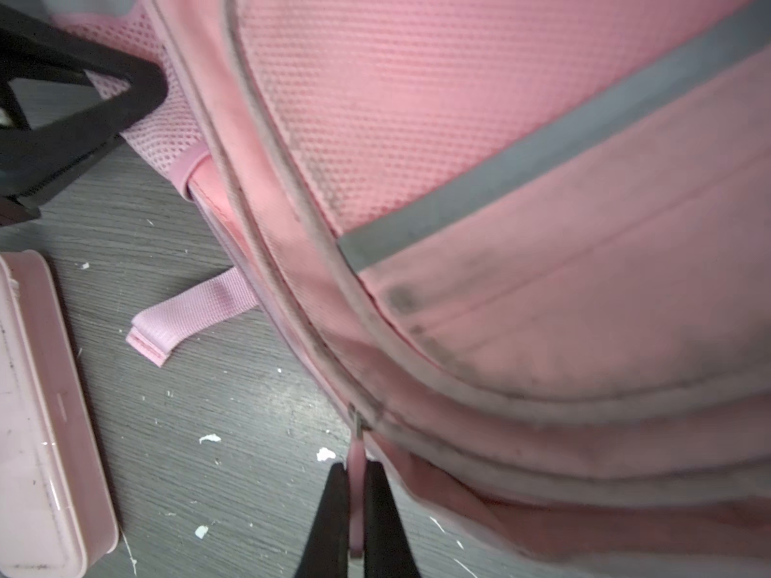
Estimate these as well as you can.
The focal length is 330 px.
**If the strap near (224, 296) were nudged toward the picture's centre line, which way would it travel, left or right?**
right

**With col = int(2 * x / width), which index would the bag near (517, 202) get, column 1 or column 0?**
column 1

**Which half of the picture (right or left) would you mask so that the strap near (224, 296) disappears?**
left

